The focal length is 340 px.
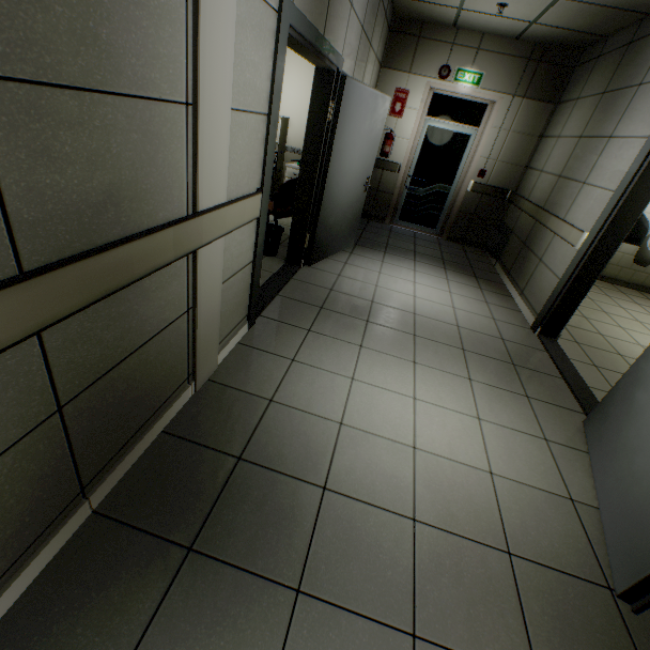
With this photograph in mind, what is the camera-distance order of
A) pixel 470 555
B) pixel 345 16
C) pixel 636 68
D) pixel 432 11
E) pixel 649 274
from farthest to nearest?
pixel 649 274, pixel 432 11, pixel 636 68, pixel 345 16, pixel 470 555

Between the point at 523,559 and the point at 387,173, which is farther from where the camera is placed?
the point at 387,173

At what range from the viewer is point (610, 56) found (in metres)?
4.49

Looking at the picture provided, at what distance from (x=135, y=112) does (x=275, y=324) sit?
2.13 metres

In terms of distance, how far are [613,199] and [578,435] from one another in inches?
94.5

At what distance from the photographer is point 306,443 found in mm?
2088

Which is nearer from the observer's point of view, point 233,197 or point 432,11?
point 233,197

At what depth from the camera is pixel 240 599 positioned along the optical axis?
1362 mm

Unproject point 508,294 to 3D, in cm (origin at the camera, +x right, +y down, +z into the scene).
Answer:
(273, -45, 518)

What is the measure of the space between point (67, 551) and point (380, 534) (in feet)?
4.53

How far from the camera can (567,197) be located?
4478 mm

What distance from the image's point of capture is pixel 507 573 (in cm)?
168

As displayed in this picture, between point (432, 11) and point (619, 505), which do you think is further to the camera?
point (432, 11)

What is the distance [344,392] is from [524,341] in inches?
100

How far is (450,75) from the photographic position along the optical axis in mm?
6056

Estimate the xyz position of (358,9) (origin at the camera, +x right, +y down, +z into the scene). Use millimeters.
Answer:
(338, -3217, 3550)

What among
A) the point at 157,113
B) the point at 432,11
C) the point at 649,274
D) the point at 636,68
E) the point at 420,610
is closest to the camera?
the point at 157,113

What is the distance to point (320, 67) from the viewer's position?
3.37 meters

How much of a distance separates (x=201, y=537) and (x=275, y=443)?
630 mm

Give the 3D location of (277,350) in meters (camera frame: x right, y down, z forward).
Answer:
(-0.40, 0.21, 2.83)

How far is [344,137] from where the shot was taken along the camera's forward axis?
3.88m

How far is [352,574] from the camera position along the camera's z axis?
1526 mm

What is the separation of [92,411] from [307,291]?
272 cm
